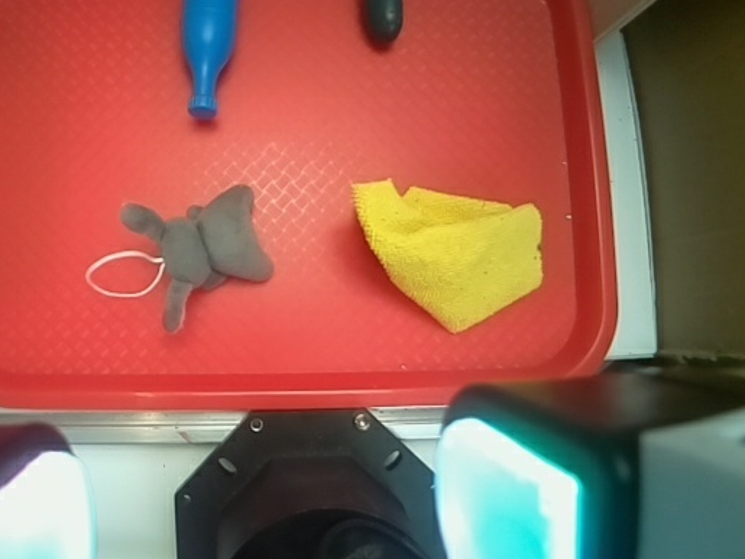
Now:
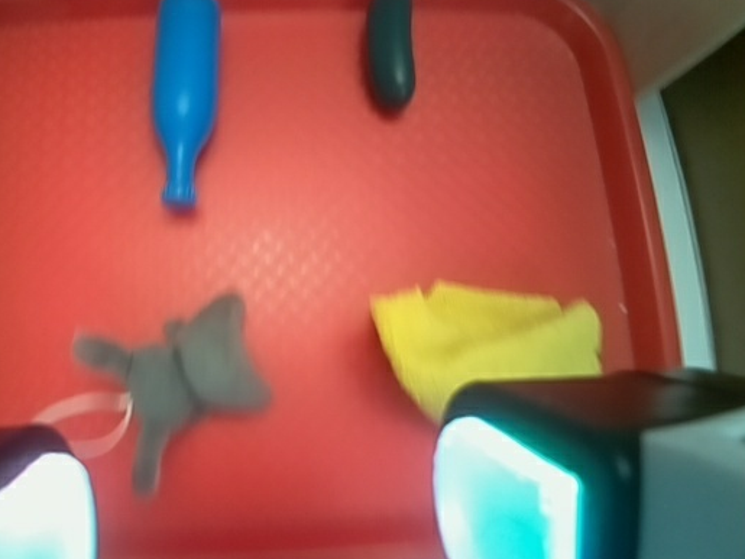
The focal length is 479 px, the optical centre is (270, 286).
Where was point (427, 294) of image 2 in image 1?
[402, 193]
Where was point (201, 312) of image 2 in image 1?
[219, 198]
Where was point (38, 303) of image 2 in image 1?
[85, 193]
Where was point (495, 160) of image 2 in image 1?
[468, 88]
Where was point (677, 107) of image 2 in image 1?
[632, 49]
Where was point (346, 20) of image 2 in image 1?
out of view
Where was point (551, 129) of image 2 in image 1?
[519, 64]
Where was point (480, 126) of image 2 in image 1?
[458, 59]
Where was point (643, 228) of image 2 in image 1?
[589, 147]
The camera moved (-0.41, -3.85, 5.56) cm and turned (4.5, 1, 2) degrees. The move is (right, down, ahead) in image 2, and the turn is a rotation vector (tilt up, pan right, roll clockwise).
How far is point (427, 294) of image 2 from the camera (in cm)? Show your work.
Same point in image 1: (402, 193)
Lens distortion: small
With the camera's turn undone = (402, 193) rotated by (-4.5, -1, -2) degrees = (389, 228)
Disparity in y = 228 - 294 = -66 px
Pixels from centre = 228 - 286 = -58 px
Depth = (focal length * move down - pixels from centre * move ahead) / disparity = (479 * (-3.85) - (-58) * 5.56) / (-66) = (-1844.15 - (-322.48)) / (-66) = -1521.67 / (-66) = 23.1 cm
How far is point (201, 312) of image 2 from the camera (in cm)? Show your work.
Same point in image 1: (219, 198)
Lens distortion: small
With the camera's turn undone = (219, 198) rotated by (-4.5, -1, -2) degrees = (209, 238)
Disparity in y = 238 - 312 = -74 px
Pixels from centre = 238 - 286 = -48 px
Depth = (focal length * move down - pixels from centre * move ahead) / disparity = (479 * (-3.85) - (-48) * 5.56) / (-74) = (-1844.15 - (-266.88)) / (-74) = -1577.27 / (-74) = 21.3 cm
